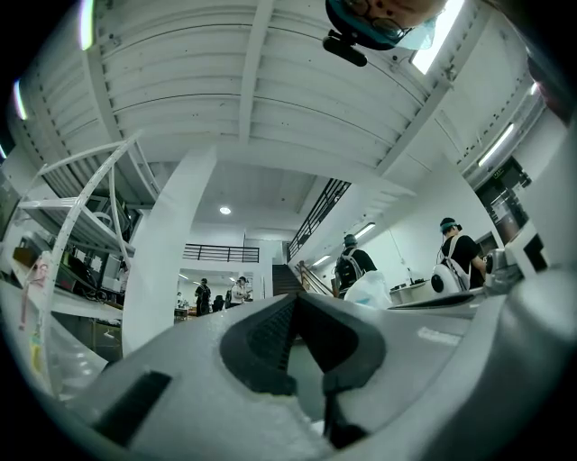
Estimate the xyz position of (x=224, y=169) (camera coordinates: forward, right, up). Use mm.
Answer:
(4317, -2361, 2096)

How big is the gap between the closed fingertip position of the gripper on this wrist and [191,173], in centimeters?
128.9

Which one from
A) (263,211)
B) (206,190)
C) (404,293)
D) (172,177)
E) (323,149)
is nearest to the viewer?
(172,177)

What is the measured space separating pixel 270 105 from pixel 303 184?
4344 mm

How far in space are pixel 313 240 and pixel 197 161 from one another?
3.53m

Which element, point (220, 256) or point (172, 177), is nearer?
point (172, 177)

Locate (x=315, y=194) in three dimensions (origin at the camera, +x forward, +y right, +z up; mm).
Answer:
(5645, 1042, 1482)

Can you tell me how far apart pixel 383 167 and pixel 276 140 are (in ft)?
5.40

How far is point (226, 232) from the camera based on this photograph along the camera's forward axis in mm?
6013

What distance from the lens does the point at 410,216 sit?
2.34 m

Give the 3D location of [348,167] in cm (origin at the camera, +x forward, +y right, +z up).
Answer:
(172.7, 79.4, 85.1)

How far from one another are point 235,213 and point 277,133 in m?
5.43

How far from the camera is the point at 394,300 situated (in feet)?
7.33

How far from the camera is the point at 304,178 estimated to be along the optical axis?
16.932ft

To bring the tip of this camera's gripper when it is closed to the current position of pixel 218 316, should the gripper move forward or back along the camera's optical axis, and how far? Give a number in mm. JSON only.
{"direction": "back", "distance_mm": 44}

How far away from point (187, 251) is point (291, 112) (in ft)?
21.17

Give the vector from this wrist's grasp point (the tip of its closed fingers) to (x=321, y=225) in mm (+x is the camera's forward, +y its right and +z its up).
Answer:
(3499, 797, 137)

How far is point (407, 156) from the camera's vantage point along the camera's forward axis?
164.1 cm

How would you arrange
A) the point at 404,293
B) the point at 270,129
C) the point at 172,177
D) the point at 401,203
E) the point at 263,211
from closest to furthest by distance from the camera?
the point at 172,177 → the point at 270,129 → the point at 404,293 → the point at 401,203 → the point at 263,211

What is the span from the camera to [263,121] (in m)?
1.28

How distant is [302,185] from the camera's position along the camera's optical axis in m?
5.46

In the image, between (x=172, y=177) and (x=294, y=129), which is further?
(x=294, y=129)

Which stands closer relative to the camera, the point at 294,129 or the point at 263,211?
the point at 294,129

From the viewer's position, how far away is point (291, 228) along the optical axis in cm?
667.5

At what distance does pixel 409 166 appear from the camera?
180.8cm

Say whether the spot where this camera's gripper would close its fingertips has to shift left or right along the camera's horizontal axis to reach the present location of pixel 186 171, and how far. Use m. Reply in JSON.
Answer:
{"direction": "left", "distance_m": 0.896}

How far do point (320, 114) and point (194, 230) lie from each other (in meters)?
6.69
